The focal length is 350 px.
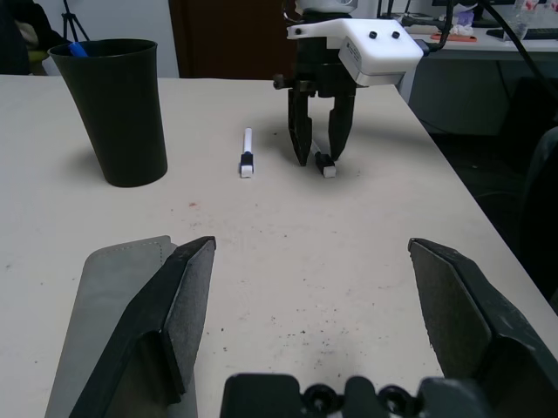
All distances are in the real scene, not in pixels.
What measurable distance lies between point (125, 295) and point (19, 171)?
0.256 m

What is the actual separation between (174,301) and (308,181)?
25.3 cm

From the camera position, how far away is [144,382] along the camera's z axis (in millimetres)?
71

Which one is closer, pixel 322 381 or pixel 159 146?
pixel 322 381

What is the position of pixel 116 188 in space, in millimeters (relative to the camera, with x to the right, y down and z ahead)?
(-151, -20, 312)

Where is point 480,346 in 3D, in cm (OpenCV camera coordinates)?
(4.4, 3.0, 7.5)

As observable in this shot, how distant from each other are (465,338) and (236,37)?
2.095 m

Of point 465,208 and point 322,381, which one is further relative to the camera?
point 465,208

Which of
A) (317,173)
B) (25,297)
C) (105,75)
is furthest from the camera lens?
(317,173)

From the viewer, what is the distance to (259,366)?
0.172 m

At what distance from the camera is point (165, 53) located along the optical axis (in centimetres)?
206.0

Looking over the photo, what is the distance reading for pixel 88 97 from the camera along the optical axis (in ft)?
0.850

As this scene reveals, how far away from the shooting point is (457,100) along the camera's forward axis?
1.934 metres

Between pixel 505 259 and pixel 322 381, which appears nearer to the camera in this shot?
pixel 322 381

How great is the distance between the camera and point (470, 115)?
1984 millimetres

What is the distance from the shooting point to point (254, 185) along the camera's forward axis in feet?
1.048

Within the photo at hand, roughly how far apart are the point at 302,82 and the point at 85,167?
234mm

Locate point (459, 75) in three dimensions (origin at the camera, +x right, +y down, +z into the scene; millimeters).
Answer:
(980, -739, 1856)

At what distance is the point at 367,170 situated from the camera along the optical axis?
34.3 centimetres

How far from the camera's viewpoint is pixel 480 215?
27.7 cm

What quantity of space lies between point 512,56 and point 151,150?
147.0 cm

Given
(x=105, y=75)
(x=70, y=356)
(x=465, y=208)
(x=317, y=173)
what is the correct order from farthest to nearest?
(x=317, y=173)
(x=465, y=208)
(x=105, y=75)
(x=70, y=356)

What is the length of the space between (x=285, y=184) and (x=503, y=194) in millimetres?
1705
